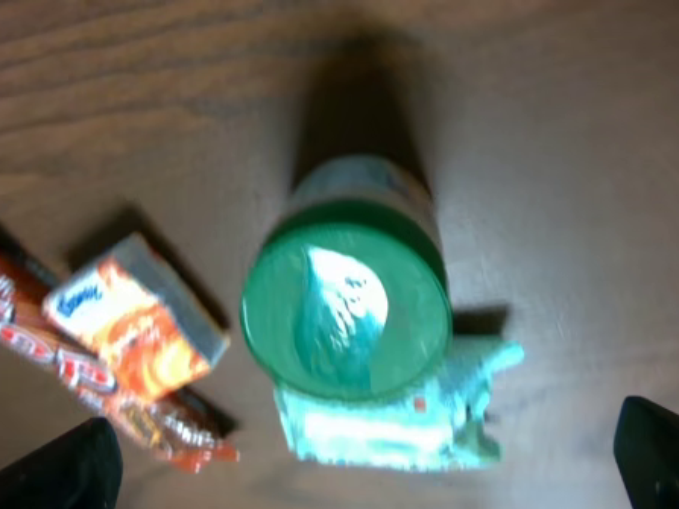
tool-frame planar fingertip move to the green lid at (345, 298): left: 3 millimeters; up: 3 millimeters
sideways move to the green packet at (418, 432): right: 29 millimeters
the green lid at (345, 298) depth value: 147 millimeters
